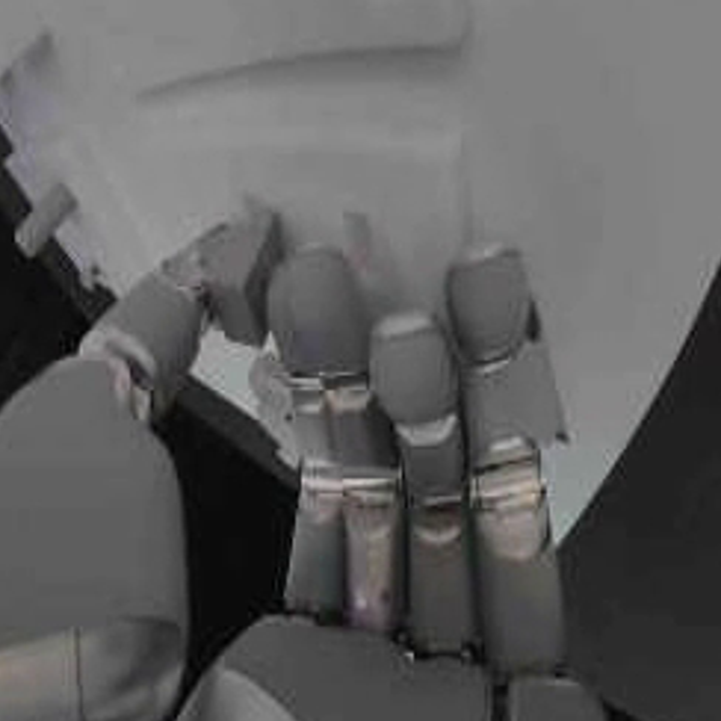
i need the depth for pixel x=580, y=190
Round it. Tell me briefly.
Looking through the camera, pixel x=580, y=190 is about 7 centimeters away.

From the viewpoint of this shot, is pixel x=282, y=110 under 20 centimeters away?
Yep.

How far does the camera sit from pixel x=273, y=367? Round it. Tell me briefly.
From the lens, pixel x=273, y=367 is about 20 centimeters away.

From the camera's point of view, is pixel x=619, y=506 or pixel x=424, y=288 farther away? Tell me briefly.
Ranking pixel x=424, y=288 and pixel x=619, y=506 by depth, the farther comes out as pixel x=619, y=506.

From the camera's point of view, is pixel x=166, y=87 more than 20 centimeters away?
Nope.

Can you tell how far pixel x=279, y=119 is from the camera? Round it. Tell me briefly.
Pixel x=279, y=119 lies at roughly 10 centimeters from the camera.

